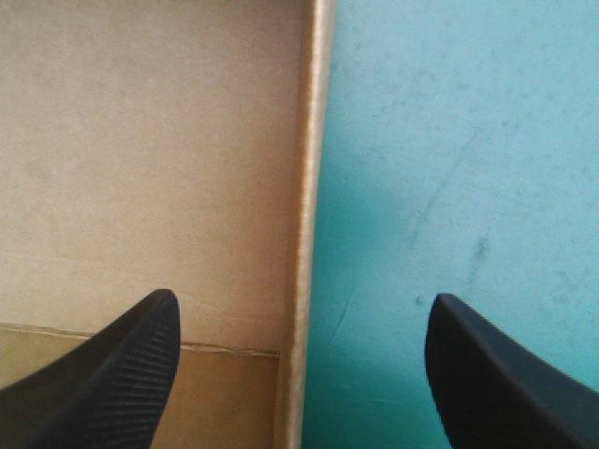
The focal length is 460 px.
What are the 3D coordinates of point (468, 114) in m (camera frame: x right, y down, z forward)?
(0.077, -0.040, 0.211)

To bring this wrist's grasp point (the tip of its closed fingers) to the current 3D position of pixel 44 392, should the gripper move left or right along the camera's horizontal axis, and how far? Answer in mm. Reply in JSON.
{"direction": "left", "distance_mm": 41}

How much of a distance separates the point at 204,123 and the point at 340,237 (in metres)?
0.084

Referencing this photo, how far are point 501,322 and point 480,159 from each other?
7.9 centimetres

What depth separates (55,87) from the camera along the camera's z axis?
0.219 meters

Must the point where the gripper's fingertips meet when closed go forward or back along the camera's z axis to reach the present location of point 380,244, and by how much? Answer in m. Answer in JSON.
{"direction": "forward", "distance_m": 0.098}

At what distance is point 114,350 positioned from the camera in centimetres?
8.7

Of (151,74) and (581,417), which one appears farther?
(151,74)

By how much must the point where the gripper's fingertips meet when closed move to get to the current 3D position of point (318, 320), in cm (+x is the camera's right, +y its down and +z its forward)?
(0.9, 2.6, 10.4)

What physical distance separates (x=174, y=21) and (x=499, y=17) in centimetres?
14.5

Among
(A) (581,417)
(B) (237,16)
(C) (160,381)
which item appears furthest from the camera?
(B) (237,16)

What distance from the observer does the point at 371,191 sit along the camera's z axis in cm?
21.8

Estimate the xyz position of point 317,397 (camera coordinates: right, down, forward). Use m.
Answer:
(0.010, 0.097, 0.232)

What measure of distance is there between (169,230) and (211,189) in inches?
1.13

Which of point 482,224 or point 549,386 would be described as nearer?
point 549,386

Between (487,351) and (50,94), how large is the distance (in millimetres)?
216

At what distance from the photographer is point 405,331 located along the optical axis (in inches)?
8.88

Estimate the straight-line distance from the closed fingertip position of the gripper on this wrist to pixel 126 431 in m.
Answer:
0.049

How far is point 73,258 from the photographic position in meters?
0.229

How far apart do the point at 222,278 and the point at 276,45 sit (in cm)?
11.3

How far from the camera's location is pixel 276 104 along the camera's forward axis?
0.705ft

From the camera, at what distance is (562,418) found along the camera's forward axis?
0.068 m

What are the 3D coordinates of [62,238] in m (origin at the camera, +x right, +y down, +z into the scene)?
(-0.115, 0.018, 0.228)

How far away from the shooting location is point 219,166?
22.0 cm

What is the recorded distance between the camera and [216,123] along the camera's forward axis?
0.217 metres

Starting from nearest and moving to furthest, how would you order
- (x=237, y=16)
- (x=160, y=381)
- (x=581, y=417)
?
(x=581, y=417)
(x=160, y=381)
(x=237, y=16)
